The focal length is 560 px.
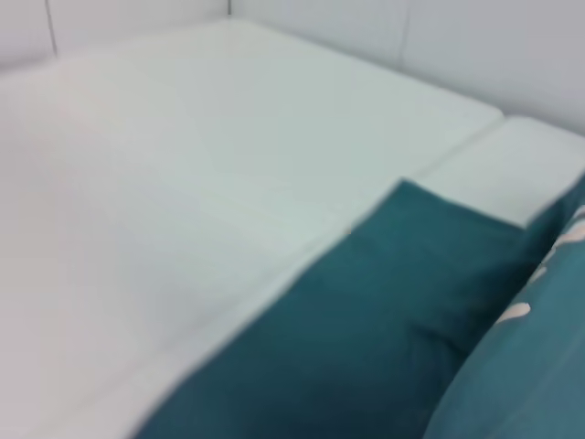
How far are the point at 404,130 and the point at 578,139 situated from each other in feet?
0.773

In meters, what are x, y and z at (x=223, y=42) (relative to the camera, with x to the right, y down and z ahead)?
(-0.112, -0.323, 1.002)

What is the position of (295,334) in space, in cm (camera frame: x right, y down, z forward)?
(0.7, 8.7, 43.5)

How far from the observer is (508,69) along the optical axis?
82.2 cm

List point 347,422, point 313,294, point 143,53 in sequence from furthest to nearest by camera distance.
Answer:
point 143,53, point 313,294, point 347,422

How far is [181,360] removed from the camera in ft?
1.338

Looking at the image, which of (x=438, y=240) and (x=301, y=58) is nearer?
(x=438, y=240)

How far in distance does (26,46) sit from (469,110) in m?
0.668

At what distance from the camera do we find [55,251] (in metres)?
0.502

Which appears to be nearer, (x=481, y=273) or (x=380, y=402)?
(x=380, y=402)

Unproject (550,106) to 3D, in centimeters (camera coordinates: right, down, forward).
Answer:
(37.8, -16.6, 80.3)

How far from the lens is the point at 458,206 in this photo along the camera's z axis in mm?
602

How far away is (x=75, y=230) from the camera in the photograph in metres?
0.531

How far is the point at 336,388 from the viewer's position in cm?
39.5

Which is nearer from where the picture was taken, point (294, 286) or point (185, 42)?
point (294, 286)

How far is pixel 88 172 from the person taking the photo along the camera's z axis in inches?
24.27

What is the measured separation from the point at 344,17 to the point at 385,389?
0.745 metres

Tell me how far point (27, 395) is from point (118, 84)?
21.66 inches

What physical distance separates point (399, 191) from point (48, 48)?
606mm

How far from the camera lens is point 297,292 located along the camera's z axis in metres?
0.475

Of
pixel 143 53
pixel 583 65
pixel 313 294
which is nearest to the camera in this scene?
pixel 313 294

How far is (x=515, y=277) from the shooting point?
506 millimetres

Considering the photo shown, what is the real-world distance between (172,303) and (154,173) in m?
0.213
